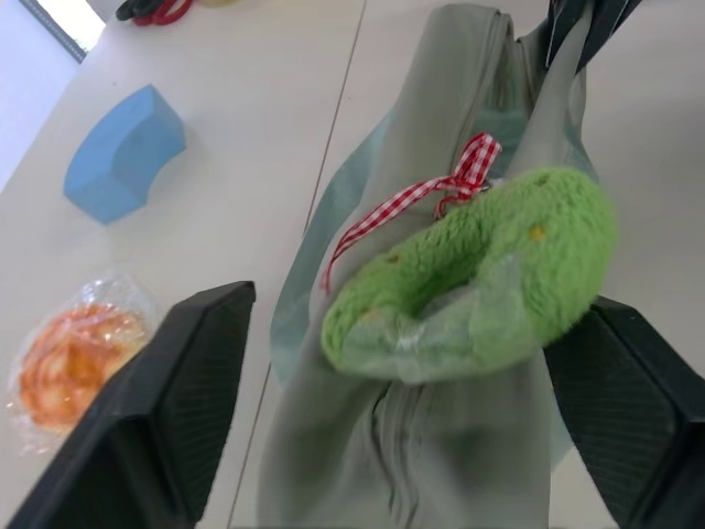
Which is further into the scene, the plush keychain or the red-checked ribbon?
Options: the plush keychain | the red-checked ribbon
the red-checked ribbon
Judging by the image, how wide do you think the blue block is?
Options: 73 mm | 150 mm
73 mm
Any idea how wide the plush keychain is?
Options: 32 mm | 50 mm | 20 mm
32 mm
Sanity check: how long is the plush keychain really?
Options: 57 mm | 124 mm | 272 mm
57 mm
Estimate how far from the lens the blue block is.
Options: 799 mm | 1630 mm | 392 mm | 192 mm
392 mm
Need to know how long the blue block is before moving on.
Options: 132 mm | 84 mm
132 mm
